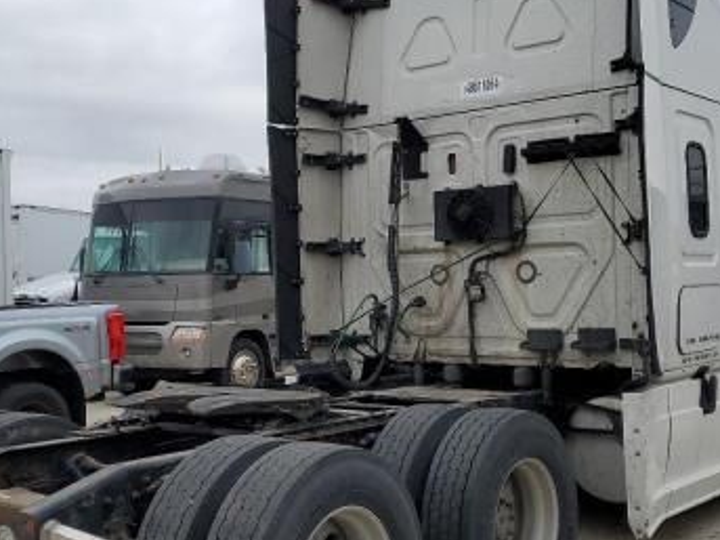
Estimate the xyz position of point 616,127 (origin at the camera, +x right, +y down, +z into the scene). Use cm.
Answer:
(141, -79, 569)

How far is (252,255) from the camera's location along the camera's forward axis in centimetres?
1330

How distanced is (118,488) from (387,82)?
12.4 feet

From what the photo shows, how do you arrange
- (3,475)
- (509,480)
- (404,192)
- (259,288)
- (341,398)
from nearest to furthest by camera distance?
(3,475) < (509,480) < (341,398) < (404,192) < (259,288)

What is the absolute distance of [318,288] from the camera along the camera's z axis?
6.71 meters

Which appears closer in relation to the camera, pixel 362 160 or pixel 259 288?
pixel 362 160

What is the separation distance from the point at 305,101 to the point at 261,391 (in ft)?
7.73

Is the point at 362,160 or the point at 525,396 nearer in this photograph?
the point at 525,396

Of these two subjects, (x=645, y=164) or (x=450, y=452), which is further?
(x=645, y=164)

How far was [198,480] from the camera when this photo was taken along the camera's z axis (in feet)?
11.0

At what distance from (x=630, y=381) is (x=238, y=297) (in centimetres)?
795

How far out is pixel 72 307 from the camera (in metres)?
8.53

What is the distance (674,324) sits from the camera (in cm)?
562

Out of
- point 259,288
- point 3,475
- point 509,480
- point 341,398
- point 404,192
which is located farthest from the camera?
point 259,288

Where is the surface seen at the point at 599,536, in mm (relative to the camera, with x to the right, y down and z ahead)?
(1426, 1595, 6115)

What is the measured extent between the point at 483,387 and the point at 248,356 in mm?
7094

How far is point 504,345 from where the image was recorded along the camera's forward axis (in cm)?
615

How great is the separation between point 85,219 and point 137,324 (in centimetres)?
1010

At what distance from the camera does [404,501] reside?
372 cm

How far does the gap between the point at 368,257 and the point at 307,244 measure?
41 centimetres

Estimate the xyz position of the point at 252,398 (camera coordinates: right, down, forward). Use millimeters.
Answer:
(-482, 575, 4508)

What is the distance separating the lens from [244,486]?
3.30 metres

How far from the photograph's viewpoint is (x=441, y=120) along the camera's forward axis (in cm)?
638
